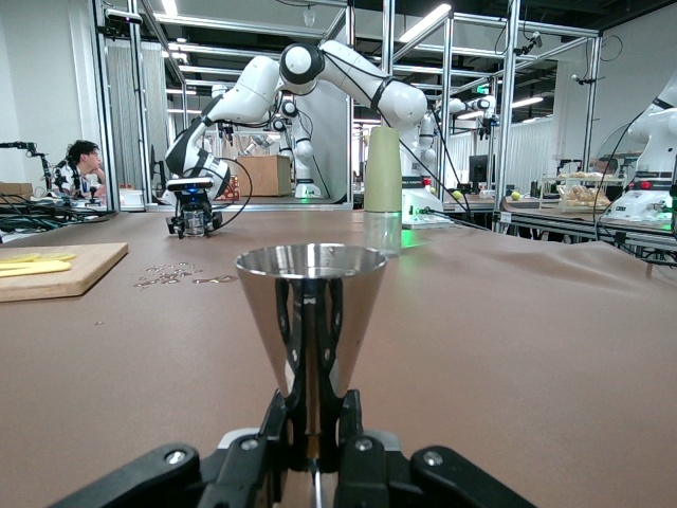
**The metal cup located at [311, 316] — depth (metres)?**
0.108m

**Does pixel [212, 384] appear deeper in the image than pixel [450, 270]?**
no

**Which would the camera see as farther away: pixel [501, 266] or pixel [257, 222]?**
pixel [257, 222]

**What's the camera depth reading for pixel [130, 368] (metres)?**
0.305m

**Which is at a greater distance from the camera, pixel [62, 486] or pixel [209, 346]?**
pixel [209, 346]

